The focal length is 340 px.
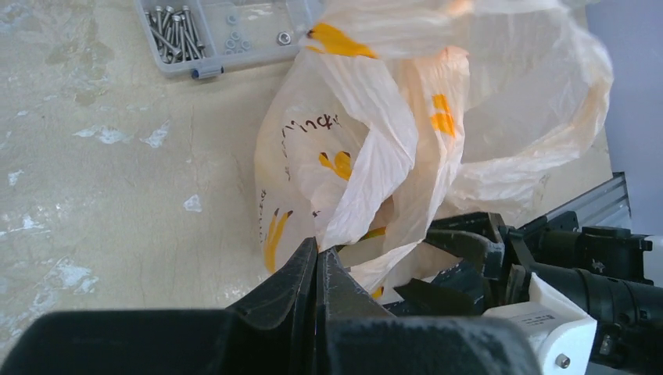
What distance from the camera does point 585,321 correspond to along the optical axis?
0.153 meters

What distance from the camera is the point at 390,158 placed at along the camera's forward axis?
0.164 meters

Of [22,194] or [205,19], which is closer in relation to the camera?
[22,194]

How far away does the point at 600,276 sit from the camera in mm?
219

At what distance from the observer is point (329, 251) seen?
129 millimetres

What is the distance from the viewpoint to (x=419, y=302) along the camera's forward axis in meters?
0.277

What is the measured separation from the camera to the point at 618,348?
19.6 centimetres

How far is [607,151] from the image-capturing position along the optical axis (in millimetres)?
668

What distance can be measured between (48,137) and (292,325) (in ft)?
1.036

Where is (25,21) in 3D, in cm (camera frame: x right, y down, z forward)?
(-25.1, -13.6, 26.9)

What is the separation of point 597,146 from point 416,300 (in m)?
0.607

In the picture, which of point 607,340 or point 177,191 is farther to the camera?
point 177,191

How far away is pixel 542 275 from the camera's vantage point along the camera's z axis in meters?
0.214

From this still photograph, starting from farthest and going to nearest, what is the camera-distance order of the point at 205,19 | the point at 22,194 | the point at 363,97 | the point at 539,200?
1. the point at 539,200
2. the point at 205,19
3. the point at 22,194
4. the point at 363,97

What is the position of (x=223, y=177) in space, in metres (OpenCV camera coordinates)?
(-0.114, -0.013, 0.336)

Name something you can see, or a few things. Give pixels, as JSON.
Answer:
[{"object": "bag", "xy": [375, 133]}]

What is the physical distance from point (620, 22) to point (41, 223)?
2.964 ft

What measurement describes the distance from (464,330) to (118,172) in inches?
13.21
